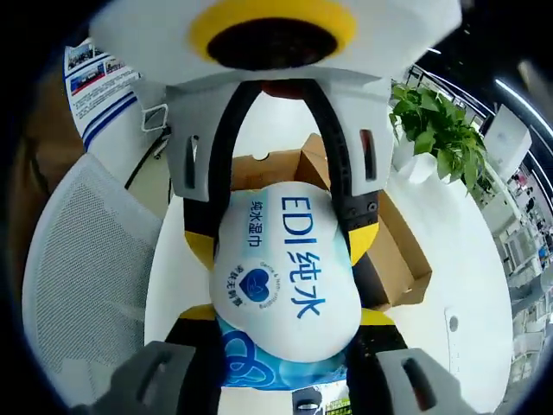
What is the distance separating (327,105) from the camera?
0.062m

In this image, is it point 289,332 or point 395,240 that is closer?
point 289,332

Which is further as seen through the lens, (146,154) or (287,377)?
(146,154)

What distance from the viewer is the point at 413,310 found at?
0.249 metres

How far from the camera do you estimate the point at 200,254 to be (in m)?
0.109

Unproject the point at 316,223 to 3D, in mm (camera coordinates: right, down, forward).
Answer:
(16, 1, 99)

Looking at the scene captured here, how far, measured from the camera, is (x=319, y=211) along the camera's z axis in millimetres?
104

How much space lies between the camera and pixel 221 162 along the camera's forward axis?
3.31 inches

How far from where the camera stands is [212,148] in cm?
7.4

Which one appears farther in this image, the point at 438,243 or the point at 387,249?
the point at 438,243

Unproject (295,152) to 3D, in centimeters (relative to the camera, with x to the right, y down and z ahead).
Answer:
(1.7, -12.6, 31.2)

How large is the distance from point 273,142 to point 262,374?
1.677ft

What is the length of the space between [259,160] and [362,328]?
0.291m

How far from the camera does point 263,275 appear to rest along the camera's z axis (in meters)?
0.081

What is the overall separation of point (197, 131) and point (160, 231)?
1.031 ft

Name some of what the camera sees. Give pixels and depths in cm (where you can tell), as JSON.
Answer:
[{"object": "pack", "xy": [285, 268], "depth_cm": 8.3}, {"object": "green plant", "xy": [436, 130]}]

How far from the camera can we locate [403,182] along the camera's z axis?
1.510 feet

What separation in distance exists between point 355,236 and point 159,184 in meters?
1.802
